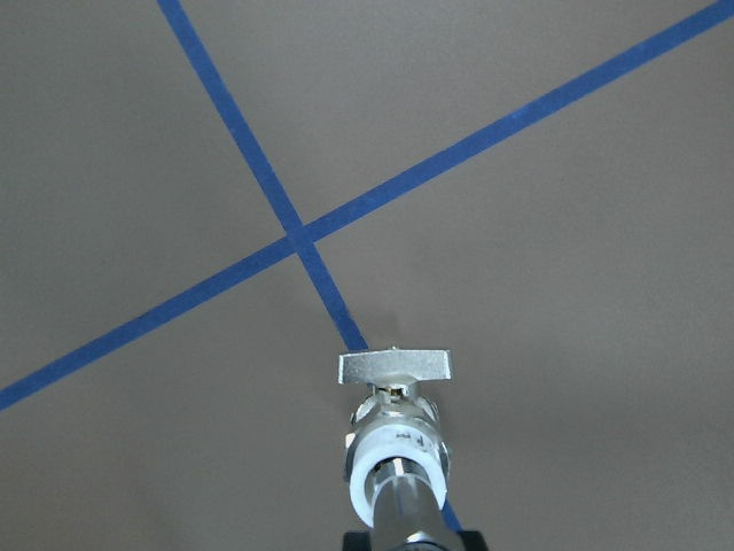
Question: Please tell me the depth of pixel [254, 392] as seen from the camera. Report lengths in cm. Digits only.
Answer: 28.1

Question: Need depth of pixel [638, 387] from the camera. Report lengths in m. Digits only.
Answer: 0.269

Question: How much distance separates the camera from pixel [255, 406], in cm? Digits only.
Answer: 28.1

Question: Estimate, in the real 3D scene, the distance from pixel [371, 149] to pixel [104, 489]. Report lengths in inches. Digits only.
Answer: 9.2

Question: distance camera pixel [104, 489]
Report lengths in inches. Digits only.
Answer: 11.4

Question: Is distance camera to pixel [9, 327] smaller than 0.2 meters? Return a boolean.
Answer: False

